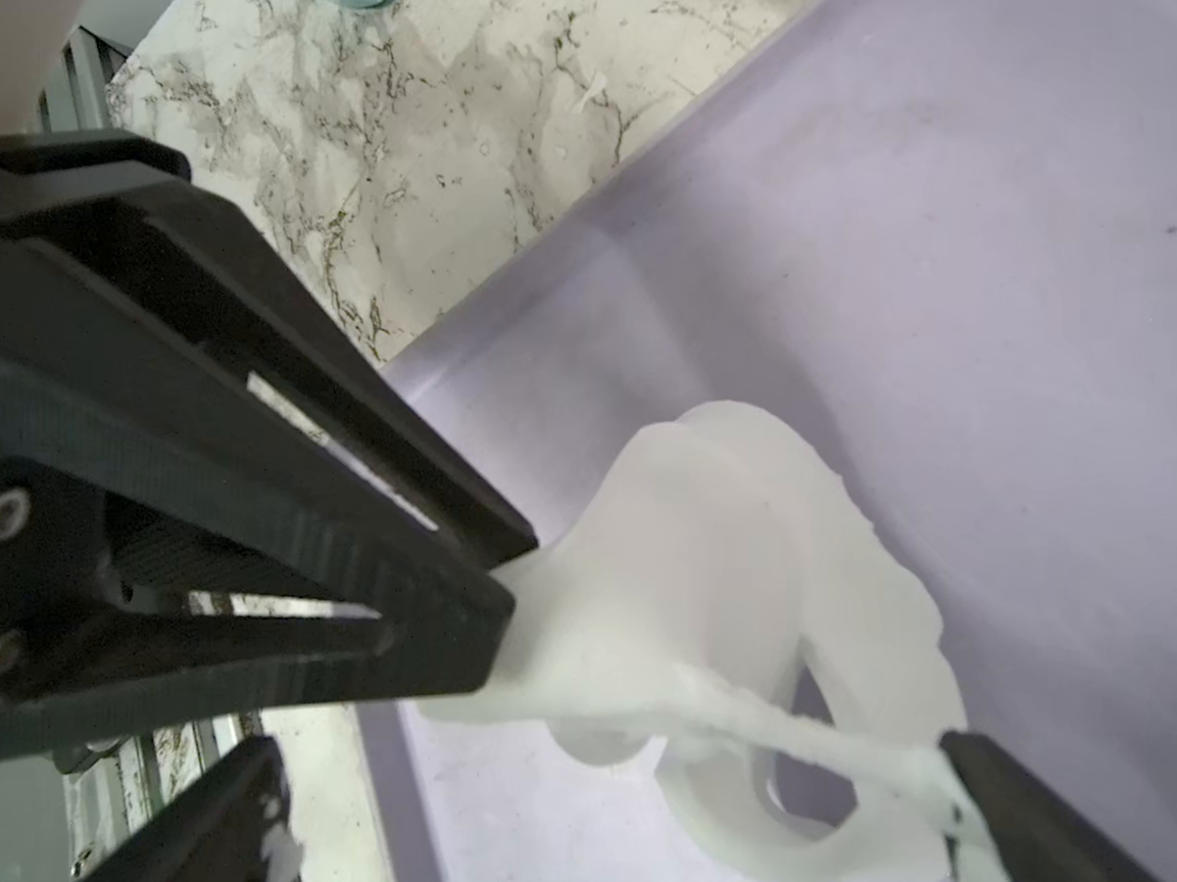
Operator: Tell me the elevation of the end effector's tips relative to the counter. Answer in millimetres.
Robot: about 77 millimeters
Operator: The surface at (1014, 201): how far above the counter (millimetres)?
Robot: about 0 millimeters
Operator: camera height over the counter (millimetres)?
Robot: about 172 millimeters
